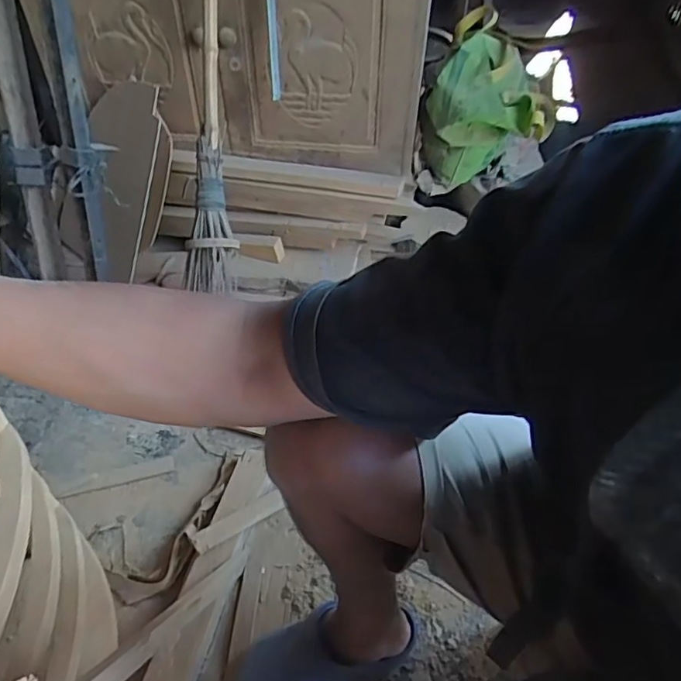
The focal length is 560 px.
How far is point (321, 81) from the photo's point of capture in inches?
46.47

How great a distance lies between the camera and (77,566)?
0.631 metres

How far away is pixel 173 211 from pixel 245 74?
0.337 m

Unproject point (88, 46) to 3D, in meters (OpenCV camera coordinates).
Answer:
(-0.533, -0.617, 1.207)

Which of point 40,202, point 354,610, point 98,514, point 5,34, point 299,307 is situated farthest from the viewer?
point 40,202

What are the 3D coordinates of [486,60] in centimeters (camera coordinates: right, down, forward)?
(28.2, -54.0, 113.6)

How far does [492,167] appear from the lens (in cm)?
127.1

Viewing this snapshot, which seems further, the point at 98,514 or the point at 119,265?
the point at 119,265

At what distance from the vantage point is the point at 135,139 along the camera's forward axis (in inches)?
44.83

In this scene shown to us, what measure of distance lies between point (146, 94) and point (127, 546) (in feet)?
2.700

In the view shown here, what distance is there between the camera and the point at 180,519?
0.892 metres

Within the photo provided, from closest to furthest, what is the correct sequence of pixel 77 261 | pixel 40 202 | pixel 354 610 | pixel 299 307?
pixel 299 307
pixel 354 610
pixel 40 202
pixel 77 261

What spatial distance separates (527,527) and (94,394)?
0.355 m

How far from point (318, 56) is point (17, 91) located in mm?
585

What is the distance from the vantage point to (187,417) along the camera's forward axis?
0.360m

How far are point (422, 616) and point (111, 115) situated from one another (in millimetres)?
1050

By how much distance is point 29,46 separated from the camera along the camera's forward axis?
1160 mm

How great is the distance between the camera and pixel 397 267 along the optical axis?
30.7cm

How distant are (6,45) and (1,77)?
2.55 inches

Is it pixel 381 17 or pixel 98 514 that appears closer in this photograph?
pixel 98 514

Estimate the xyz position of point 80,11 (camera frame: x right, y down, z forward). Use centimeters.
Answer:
(-52.1, -65.7, 115.0)

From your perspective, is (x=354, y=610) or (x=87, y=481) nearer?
(x=354, y=610)

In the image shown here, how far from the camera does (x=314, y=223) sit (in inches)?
48.87
